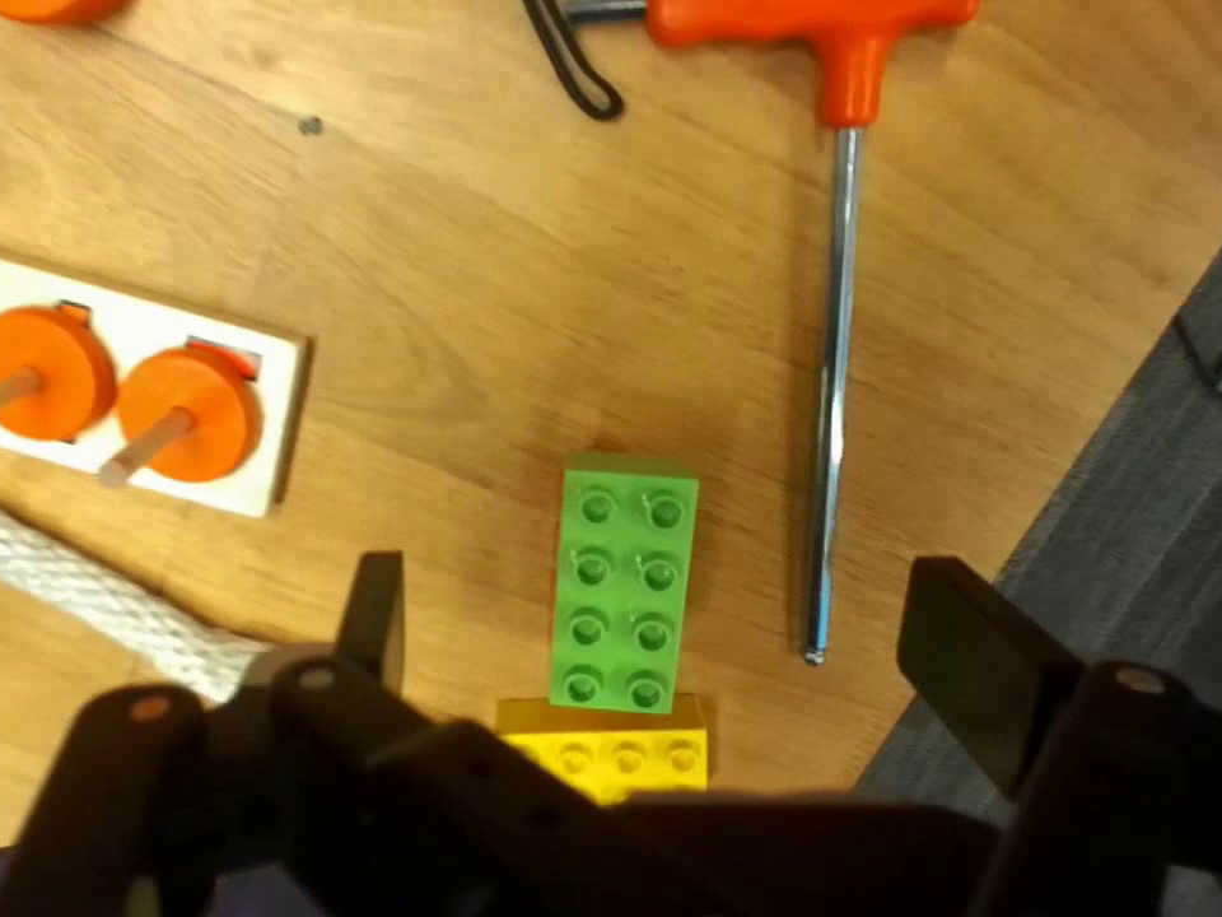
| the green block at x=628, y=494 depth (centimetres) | 23.4 |
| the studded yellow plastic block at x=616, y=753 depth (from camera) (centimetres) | 26.9 |
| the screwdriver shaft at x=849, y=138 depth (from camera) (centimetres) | 22.6 |
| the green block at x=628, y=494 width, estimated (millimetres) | 33 |
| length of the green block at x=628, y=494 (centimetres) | 6.7 |
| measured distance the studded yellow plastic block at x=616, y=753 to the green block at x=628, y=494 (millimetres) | 83 |
